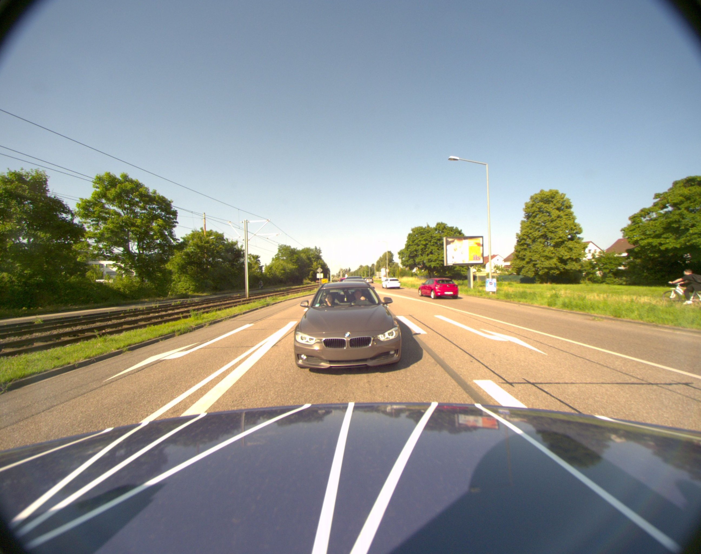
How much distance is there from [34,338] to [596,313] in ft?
67.9

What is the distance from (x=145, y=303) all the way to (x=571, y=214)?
180 feet

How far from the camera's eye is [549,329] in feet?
25.3

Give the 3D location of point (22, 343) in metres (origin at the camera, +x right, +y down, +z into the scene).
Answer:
(-10.68, 2.08, 7.99)

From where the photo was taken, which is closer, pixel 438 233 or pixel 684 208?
pixel 684 208

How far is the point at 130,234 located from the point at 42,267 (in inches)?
329

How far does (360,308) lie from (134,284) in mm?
27319

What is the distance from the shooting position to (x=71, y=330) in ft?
33.2

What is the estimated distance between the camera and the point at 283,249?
71.8 metres

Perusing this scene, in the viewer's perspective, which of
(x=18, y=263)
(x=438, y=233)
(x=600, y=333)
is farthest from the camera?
(x=438, y=233)

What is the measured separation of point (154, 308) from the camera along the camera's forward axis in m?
17.0

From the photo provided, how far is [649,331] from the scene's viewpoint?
7.34 m

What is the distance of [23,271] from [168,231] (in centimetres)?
972

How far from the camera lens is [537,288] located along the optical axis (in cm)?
2418

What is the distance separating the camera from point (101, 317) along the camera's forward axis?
13694 millimetres

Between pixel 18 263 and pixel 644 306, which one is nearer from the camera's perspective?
pixel 644 306

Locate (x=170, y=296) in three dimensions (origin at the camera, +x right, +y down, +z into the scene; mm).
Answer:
(-18587, 1672, 25250)

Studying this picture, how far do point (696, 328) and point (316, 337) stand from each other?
10380 millimetres

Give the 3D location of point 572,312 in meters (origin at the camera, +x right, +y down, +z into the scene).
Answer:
(9.13, 1.33, 10.21)

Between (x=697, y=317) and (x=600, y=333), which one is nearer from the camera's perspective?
(x=600, y=333)

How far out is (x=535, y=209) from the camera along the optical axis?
38407mm

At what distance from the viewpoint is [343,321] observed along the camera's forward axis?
431 centimetres

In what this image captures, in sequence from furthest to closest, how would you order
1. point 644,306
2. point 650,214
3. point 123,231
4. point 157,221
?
point 650,214, point 157,221, point 123,231, point 644,306
